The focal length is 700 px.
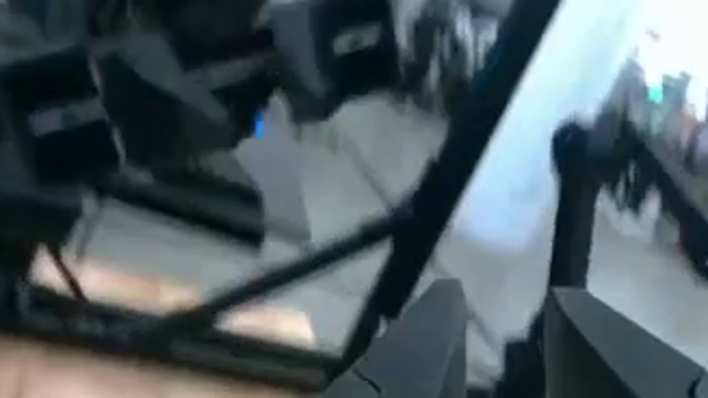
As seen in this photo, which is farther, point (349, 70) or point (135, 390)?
point (135, 390)

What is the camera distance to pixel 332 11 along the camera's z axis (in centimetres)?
35.8

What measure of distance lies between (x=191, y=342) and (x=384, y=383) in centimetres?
68.4

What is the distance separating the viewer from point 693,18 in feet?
9.31

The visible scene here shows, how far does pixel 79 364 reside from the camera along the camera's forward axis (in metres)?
0.64

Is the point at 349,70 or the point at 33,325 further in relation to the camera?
the point at 33,325

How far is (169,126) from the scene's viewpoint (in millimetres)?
314

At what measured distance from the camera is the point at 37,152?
0.33m

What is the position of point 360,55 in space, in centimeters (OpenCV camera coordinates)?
(0.4, -7.5, 36.8)

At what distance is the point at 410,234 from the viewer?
0.74 metres

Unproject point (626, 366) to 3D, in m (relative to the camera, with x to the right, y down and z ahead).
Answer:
(0.030, 0.018, 0.073)

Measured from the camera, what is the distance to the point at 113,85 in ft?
1.04

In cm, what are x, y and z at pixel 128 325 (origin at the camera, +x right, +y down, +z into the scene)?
(-20.8, 11.9, 69.1)

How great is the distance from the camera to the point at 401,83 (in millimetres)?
372

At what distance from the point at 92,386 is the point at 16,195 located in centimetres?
17.4

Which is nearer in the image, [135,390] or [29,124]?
[29,124]

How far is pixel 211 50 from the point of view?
1.142ft

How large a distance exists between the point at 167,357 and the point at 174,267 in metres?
0.15

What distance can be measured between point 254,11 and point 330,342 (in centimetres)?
52.7

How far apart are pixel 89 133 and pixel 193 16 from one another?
7.2cm

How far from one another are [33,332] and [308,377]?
265 millimetres
